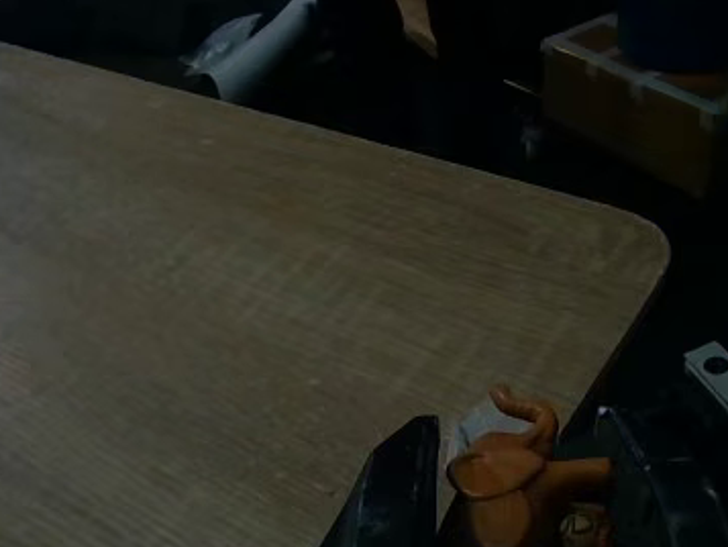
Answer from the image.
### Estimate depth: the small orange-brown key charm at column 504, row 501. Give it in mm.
96

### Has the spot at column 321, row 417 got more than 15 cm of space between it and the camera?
Yep

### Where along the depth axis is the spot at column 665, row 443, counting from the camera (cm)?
9.4

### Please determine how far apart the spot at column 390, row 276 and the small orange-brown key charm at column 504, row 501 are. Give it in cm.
24.4

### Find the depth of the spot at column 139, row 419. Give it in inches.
11.8

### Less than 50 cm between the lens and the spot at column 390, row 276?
Yep

